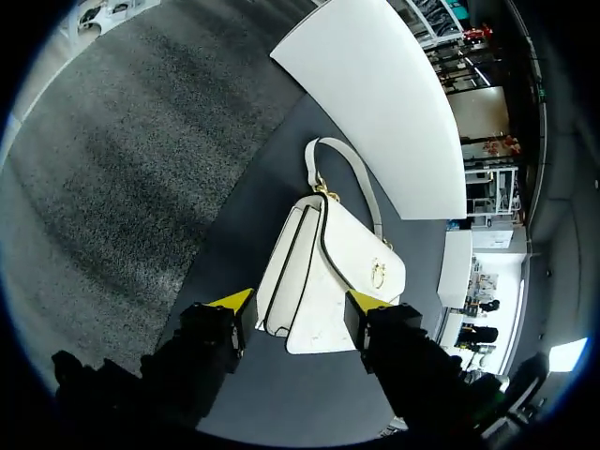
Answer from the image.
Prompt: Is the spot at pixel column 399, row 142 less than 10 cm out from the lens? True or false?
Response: False

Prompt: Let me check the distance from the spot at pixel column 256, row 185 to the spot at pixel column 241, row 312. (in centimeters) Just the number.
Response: 13.0

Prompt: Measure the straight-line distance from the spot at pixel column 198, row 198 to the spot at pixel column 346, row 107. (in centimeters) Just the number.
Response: 20.4

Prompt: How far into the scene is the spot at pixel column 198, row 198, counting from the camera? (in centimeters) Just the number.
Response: 15.3

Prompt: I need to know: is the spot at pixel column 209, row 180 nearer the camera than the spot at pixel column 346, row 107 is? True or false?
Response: True

